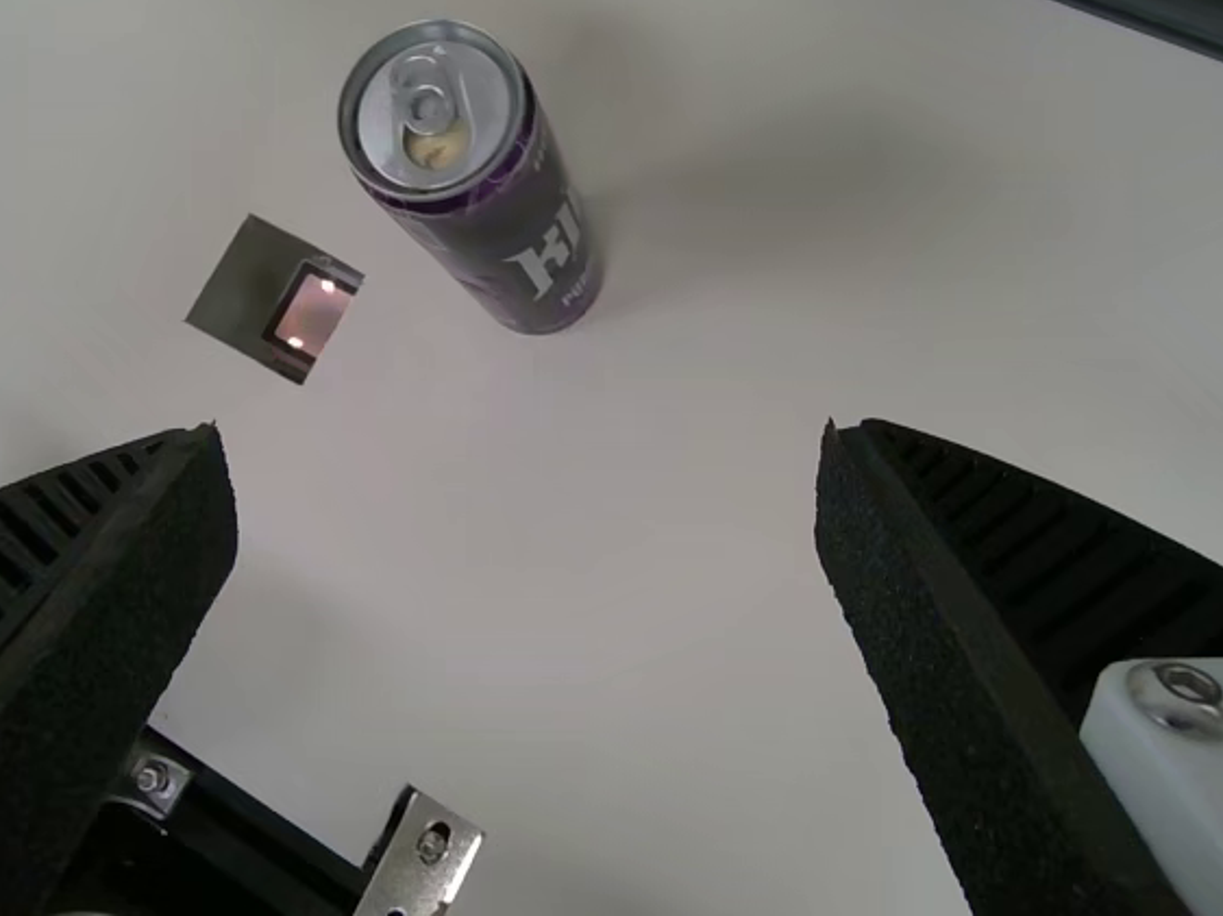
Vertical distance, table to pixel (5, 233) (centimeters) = 0.0
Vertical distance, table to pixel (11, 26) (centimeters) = 0.0
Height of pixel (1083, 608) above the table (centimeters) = 27.7
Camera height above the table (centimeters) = 36.1
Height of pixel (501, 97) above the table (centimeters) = 15.0
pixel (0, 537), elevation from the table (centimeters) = 28.4
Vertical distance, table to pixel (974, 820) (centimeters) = 28.0
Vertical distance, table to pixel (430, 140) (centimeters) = 15.0
